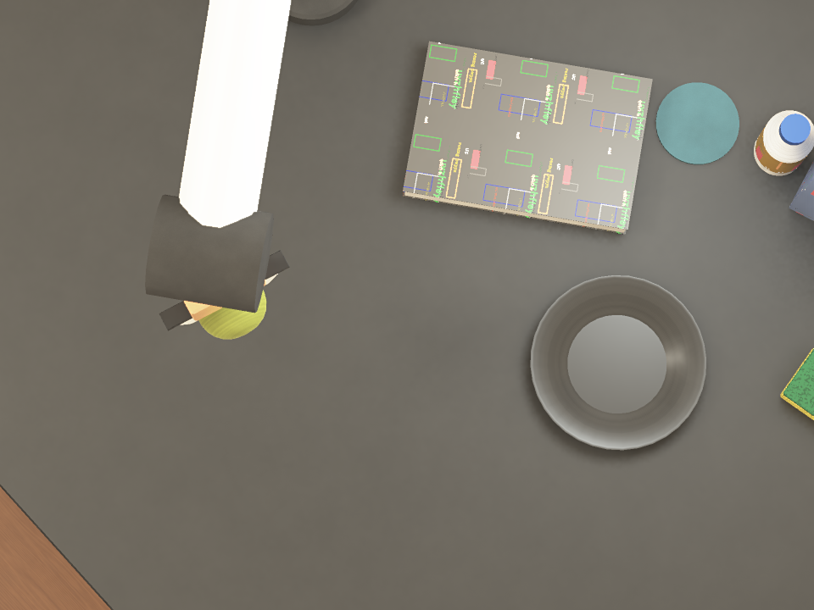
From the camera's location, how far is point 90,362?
2741mm

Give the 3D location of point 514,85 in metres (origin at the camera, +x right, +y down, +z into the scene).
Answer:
(0.111, -0.228, 2.749)

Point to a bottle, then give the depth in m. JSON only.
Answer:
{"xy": [784, 142], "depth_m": 2.667}

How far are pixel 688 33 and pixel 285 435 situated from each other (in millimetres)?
600

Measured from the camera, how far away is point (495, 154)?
8.985 feet

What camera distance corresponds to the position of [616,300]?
2.740 m

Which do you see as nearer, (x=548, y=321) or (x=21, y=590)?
(x=548, y=321)

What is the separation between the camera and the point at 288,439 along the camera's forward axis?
2.730 meters

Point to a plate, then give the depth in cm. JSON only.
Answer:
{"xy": [618, 363], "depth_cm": 273.8}

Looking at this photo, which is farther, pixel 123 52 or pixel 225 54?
pixel 123 52

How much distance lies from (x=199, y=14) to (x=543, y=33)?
0.363m

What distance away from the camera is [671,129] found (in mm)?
2771

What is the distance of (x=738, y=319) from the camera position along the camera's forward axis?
2.748 meters

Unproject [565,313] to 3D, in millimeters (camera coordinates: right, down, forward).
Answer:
(164, 9, 2734)

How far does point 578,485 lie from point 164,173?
541 mm

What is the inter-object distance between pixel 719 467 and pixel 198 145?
79.3cm

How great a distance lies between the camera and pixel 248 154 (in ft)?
7.164

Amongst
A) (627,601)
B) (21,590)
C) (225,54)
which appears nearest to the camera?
(225,54)

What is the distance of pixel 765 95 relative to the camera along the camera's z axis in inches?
109.45
